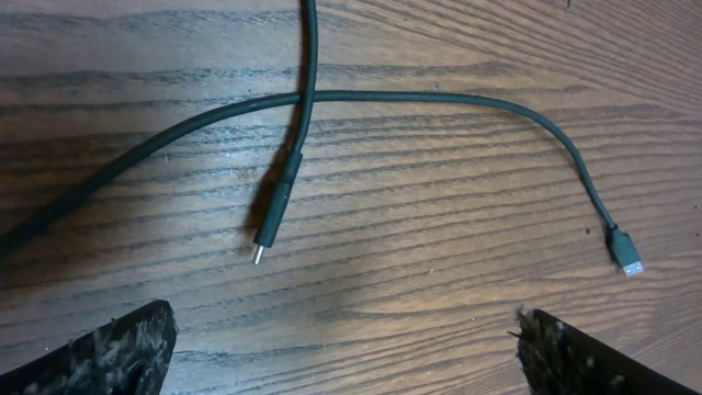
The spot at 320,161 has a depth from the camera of 14.0 cm.
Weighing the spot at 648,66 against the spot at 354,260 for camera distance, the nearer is the spot at 354,260.
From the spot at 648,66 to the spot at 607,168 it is 8.0 cm.
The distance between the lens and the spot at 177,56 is 11.2 cm.
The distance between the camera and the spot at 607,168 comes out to 23.9 cm.
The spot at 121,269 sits 11.3 cm from the camera.
